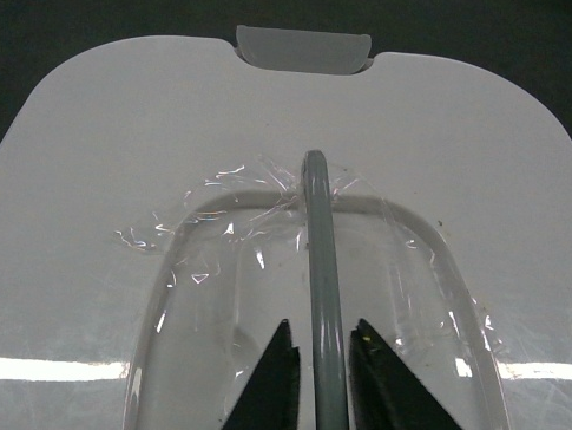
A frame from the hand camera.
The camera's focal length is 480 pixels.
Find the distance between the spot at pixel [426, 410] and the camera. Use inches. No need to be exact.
3

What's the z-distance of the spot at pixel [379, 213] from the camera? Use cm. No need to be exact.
16

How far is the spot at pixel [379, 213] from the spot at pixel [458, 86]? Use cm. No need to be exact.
9

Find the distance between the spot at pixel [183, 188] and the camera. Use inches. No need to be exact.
6

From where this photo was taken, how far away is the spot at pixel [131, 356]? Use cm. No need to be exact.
12

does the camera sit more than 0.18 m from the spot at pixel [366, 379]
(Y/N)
N.

